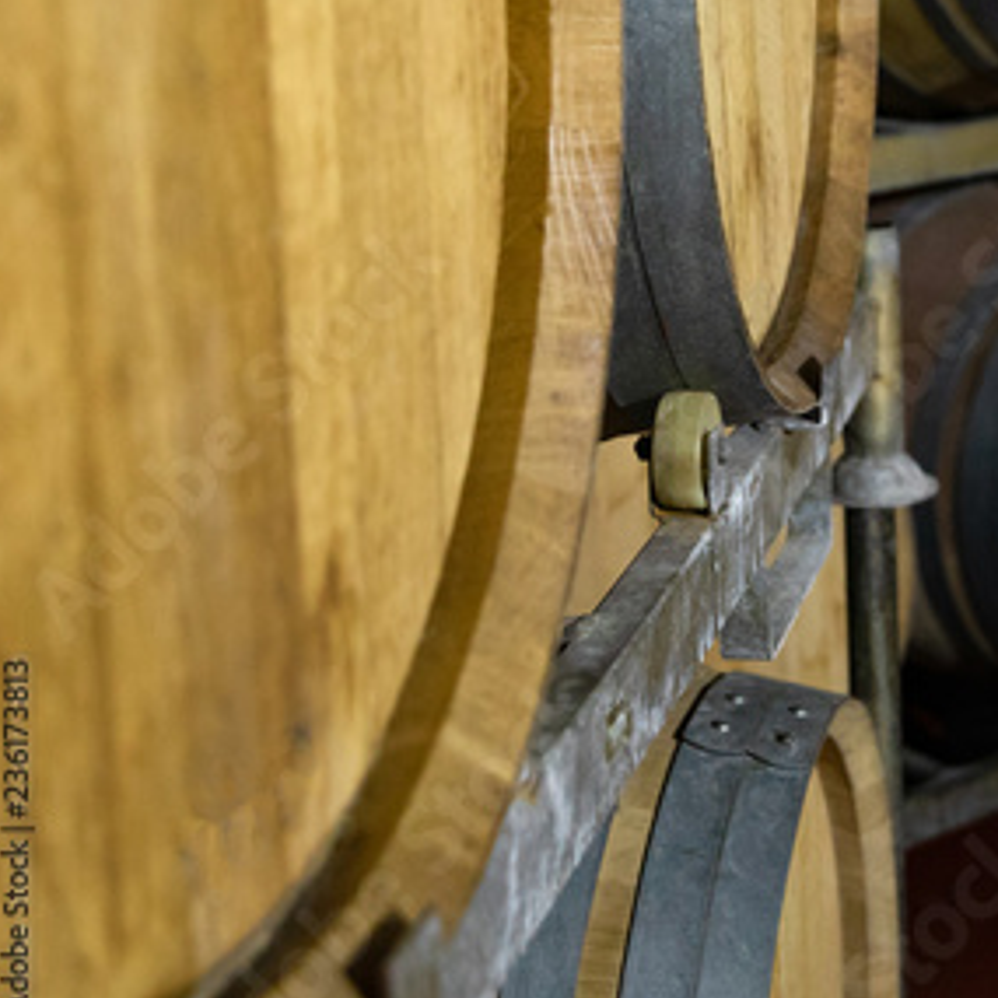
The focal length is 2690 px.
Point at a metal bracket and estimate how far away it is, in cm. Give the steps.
Position in the image: (782, 579)
Edges: (740, 660), (828, 467)
Size in pixels = sqrt((828 - 740)**2 + (660 - 467)**2) = 212 px
Physical size ~ 13.6 cm
Depth = focal length * physical size / size in pixels = 2690 * 13.6 / 212 = 172.6 cm
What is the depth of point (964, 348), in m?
2.62
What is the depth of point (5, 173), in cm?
97.7
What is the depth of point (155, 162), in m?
1.02
